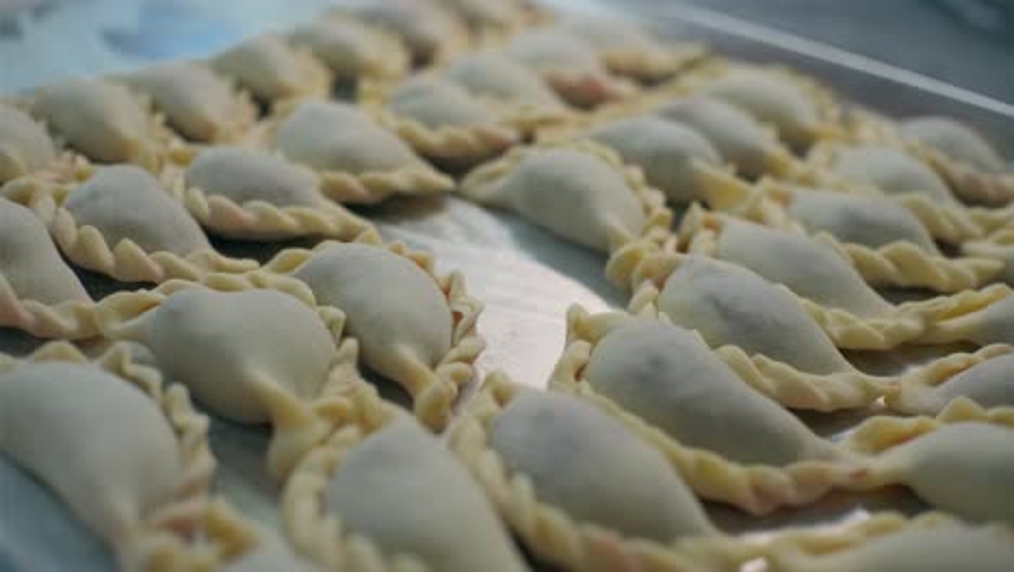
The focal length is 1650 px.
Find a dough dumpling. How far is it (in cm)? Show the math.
Location: (696, 395)
Edge pixels: (596, 345), (826, 456)
Apparent size = √((826 - 596)² + (456 - 345)²) = 255 px
Real size ≈ 6.8 cm
Depth = focal length · real size / apparent size = 1650 · 6.8 / 255 = 44.0 cm
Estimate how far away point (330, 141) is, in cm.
56.1
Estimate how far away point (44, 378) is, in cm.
42.6
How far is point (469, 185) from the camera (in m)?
0.576
